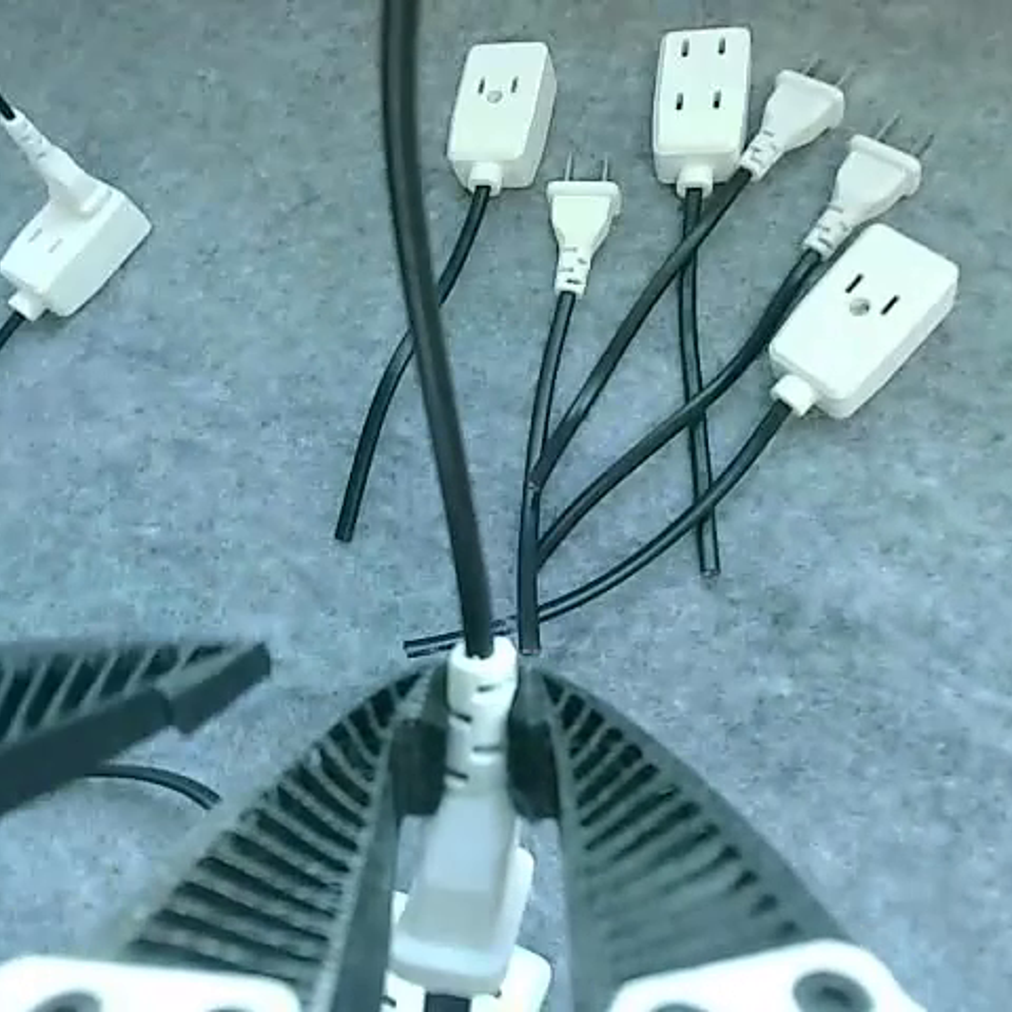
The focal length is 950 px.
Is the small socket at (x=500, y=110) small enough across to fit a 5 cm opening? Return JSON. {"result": true}
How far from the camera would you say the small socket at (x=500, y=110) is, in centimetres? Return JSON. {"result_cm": 31.9}
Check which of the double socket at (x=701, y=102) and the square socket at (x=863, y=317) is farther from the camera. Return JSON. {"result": "double socket"}
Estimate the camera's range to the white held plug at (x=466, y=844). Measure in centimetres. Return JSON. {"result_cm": 12.4}
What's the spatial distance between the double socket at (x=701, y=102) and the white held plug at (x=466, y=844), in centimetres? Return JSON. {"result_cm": 25.2}
